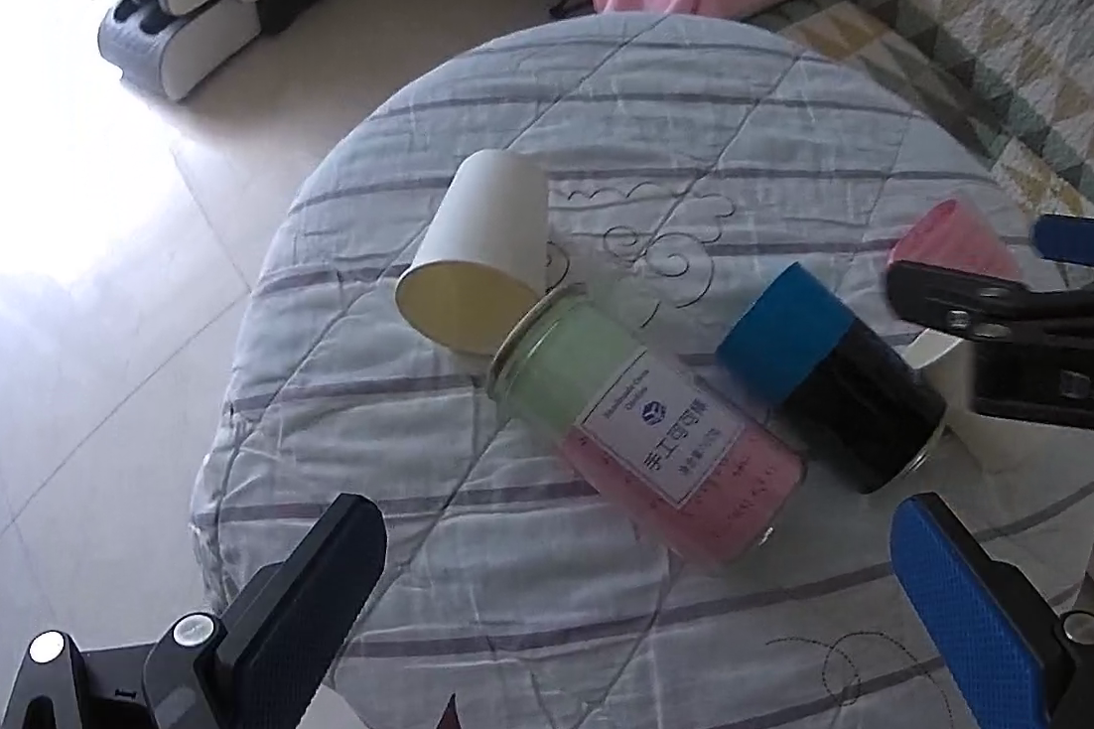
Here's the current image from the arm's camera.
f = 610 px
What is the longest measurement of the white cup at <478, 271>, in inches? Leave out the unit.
4.2
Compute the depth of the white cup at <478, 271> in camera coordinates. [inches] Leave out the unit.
10.1
